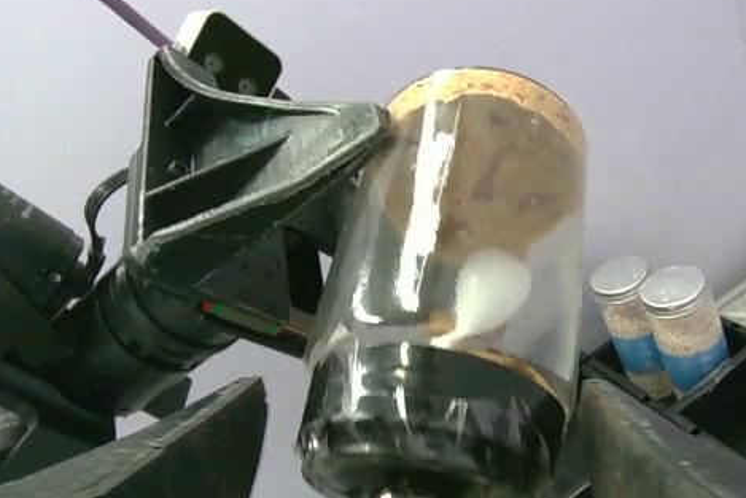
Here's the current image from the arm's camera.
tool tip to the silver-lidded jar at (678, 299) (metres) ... 0.436
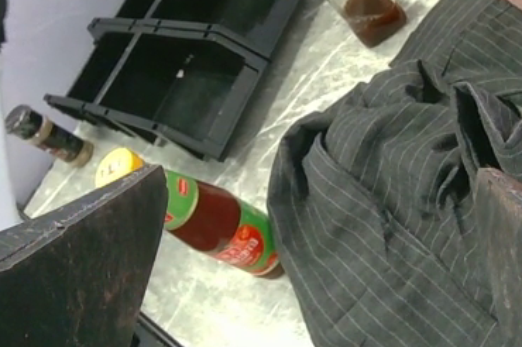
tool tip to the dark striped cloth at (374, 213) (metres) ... 0.291
